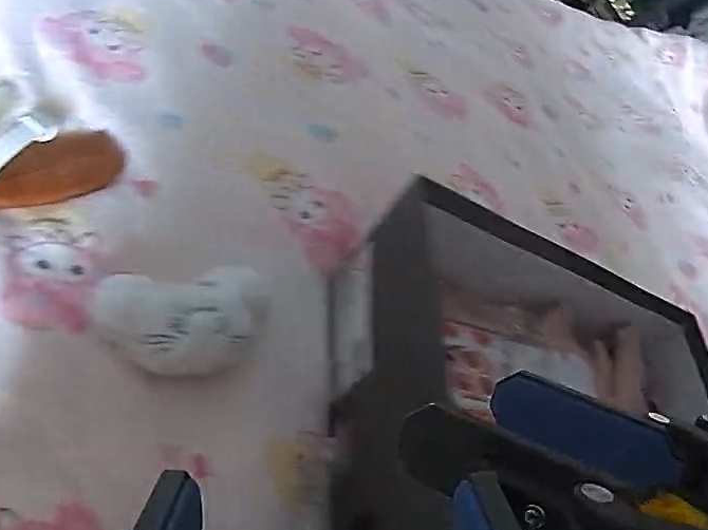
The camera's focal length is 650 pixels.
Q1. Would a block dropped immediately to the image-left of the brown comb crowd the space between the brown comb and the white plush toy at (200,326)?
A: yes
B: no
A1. B

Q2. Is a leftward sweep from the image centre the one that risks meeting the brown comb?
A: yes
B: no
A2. A

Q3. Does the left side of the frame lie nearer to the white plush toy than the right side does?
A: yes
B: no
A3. A

